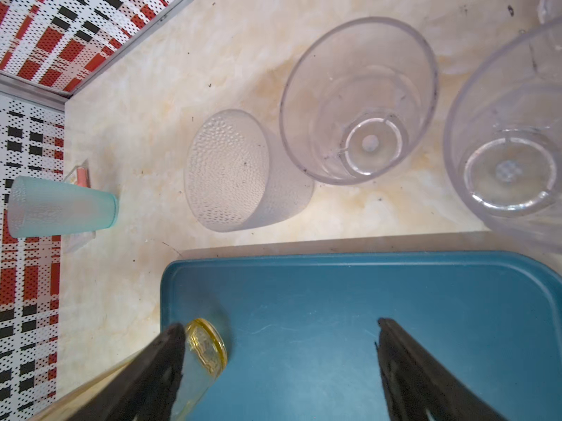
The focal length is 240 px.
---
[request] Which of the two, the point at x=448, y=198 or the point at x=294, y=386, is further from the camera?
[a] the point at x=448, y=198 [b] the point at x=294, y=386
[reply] b
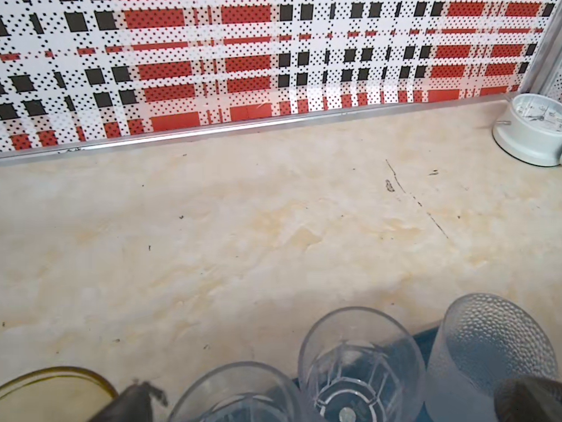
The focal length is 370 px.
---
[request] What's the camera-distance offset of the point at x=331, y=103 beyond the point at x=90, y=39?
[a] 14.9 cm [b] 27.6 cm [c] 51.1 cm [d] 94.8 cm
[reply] a
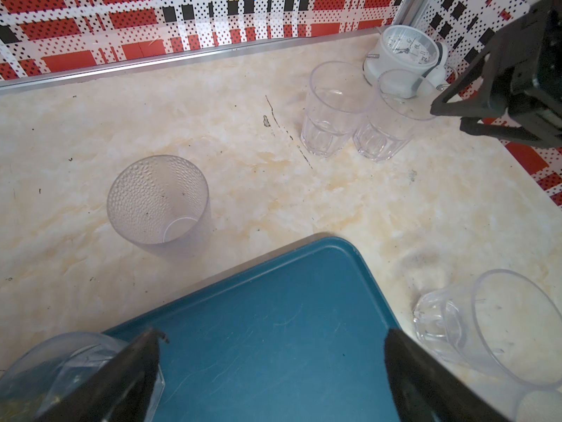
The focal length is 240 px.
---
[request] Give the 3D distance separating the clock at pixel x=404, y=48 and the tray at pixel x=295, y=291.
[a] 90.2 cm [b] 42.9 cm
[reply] b
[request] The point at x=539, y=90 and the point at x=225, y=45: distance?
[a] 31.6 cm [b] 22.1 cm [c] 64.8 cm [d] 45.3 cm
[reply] d
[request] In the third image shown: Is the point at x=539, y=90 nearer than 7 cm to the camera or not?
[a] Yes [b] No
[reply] b
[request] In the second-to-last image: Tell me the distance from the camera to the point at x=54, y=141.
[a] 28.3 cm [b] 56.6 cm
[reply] b
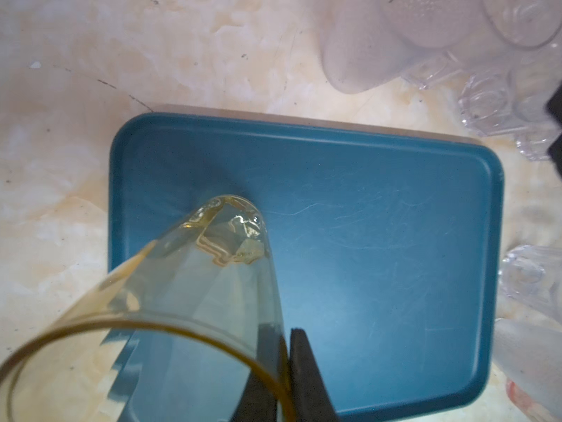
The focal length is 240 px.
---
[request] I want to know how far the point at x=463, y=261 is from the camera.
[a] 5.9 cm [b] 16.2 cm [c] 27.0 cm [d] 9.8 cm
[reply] c
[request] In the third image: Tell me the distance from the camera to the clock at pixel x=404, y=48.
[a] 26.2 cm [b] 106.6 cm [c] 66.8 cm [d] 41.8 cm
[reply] d
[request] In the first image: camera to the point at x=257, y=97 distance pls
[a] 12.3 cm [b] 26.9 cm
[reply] b
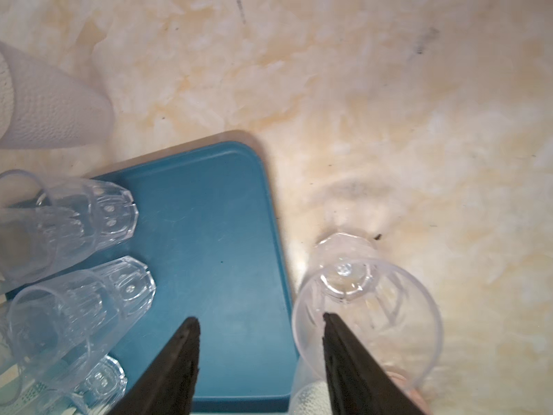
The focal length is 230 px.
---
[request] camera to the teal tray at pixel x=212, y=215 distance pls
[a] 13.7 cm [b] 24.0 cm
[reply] b
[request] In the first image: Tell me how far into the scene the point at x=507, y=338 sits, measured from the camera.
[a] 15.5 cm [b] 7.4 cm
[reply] a
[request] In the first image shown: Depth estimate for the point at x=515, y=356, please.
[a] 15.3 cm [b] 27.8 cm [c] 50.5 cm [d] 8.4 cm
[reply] a
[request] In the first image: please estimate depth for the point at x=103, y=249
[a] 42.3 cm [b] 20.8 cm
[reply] a
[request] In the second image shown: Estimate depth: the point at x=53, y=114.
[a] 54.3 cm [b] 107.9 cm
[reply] a
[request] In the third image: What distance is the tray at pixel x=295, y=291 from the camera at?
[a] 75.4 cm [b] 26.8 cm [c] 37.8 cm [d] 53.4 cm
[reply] b
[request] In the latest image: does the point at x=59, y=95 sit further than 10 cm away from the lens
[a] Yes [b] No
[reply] a
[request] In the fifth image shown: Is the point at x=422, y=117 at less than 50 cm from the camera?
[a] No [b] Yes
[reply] b
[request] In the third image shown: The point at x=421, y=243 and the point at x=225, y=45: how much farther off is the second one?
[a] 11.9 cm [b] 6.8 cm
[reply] a
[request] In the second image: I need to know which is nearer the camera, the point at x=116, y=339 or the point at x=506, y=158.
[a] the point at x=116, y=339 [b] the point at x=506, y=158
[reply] a
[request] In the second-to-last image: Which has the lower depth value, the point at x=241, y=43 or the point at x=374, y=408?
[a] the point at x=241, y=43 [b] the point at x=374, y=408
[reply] a
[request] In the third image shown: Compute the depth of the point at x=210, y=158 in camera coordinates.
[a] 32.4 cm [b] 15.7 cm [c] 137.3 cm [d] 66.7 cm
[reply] a
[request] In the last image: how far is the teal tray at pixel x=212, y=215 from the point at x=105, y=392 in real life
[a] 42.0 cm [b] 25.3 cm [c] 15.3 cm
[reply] b
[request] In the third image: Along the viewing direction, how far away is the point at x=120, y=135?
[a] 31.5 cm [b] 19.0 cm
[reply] a
